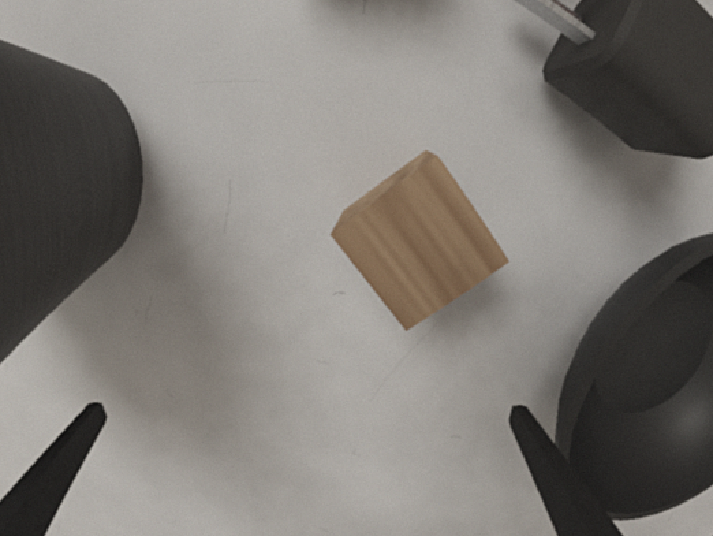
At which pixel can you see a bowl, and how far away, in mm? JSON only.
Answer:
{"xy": [684, 369], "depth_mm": 104}

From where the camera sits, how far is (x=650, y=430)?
0.352 feet

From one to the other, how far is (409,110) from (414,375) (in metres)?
0.070

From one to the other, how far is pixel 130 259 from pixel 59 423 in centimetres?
9.3

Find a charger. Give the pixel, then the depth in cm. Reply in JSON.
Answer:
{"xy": [641, 56], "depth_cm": 5.1}

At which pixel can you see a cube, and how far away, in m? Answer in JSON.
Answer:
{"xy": [418, 239], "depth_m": 0.076}

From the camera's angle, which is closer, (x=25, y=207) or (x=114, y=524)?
(x=25, y=207)

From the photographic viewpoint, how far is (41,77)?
60 millimetres

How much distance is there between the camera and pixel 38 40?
0.090 m

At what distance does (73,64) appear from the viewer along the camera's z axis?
0.092m

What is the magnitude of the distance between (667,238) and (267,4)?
0.123 metres

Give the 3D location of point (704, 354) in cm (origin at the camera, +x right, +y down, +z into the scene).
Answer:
(11.2, 3.0, 10.2)

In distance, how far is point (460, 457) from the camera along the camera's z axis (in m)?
0.123

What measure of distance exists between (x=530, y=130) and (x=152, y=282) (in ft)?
0.356

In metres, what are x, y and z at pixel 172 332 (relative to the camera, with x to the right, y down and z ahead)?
(-0.054, 0.020, 0.116)

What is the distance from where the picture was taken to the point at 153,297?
0.112 metres

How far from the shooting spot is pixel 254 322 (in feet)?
0.367

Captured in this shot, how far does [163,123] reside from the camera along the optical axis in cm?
9.6
